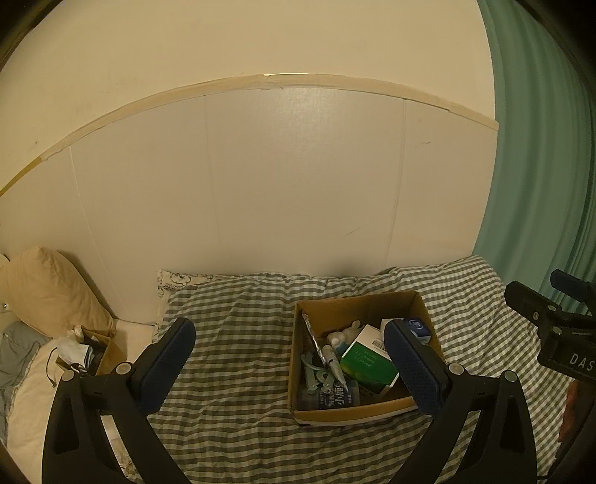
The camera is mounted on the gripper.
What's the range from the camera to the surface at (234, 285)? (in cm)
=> 44.8 cm
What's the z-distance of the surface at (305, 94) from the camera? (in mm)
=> 333 mm
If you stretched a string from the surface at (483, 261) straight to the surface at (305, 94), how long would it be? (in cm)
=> 63.9 cm
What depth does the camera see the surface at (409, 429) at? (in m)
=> 0.235 m
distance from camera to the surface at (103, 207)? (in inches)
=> 15.6 in
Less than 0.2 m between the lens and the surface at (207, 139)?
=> no
